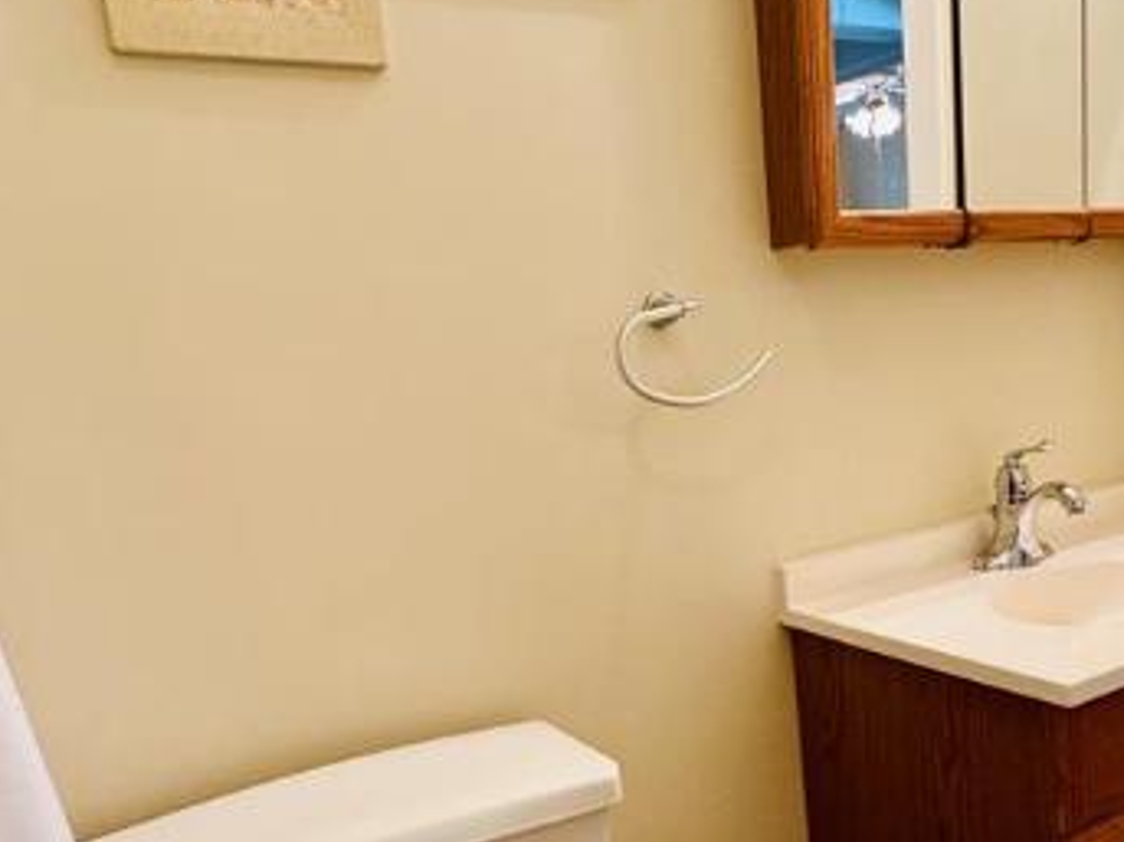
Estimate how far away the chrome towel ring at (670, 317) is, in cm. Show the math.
Opposite edges: (625, 314), (743, 393)
Actual size ≈ 16.6 cm
Size in pixels = √((743 - 625)² + (393 - 314)²) = 142 px
Focal length ≈ 990 px
Distance = focal length · actual size / size in pixels = 990 · 16.6 / 142 = 115.7 cm
